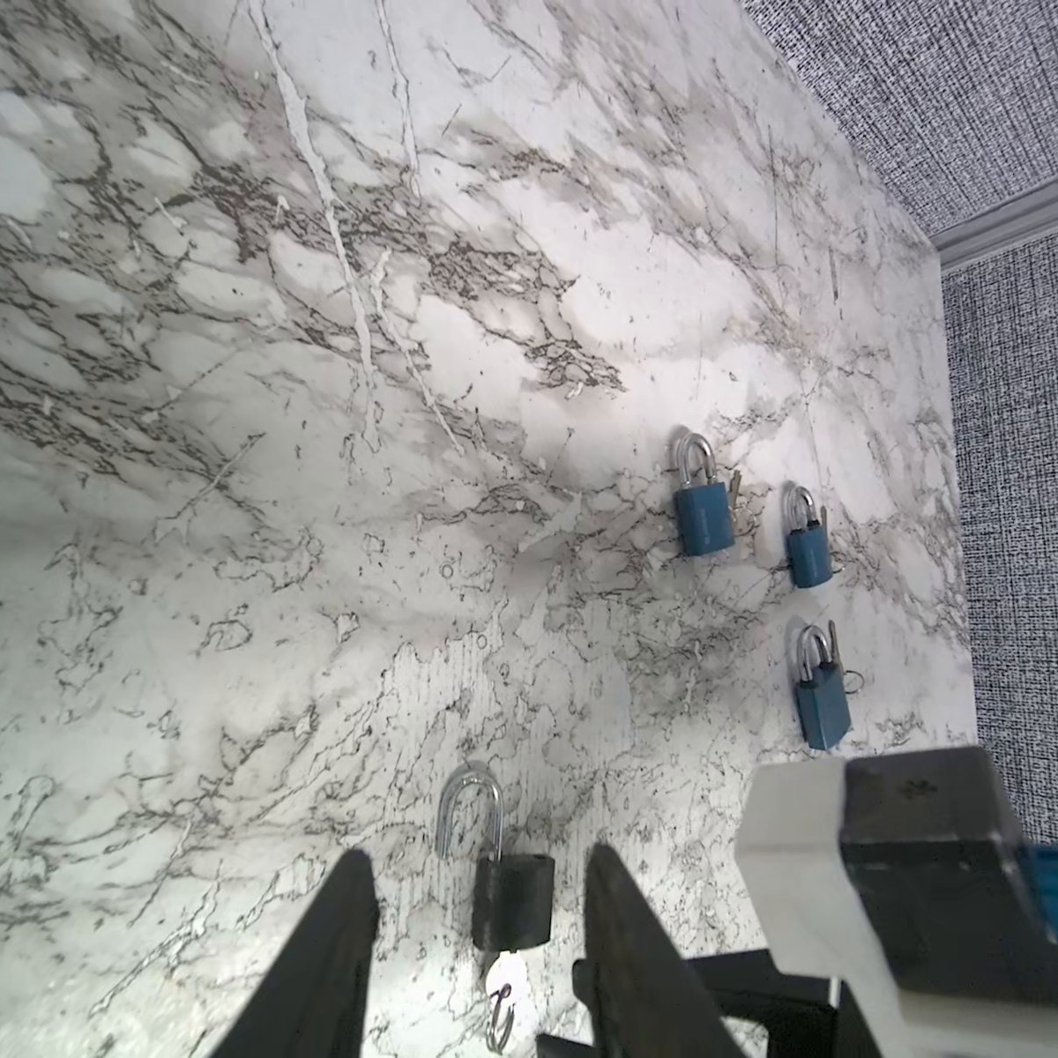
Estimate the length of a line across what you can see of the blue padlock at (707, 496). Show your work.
True size ≈ 6.3 cm
Edge pixels: (707, 440), (707, 554)
Size in pixels = 554 - 440 = 114 px
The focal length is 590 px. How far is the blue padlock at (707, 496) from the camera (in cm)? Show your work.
Depth = focal length * true size / size in pixels = 590 * 6.3 / 114 = 32.6 cm
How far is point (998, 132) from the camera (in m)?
0.586
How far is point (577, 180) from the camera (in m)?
0.304
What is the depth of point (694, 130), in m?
0.379
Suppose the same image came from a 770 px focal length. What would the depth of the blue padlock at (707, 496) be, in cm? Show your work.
Depth = focal length * true size / size in pixels = 770 * 6.3 / 114 = 42.6 cm
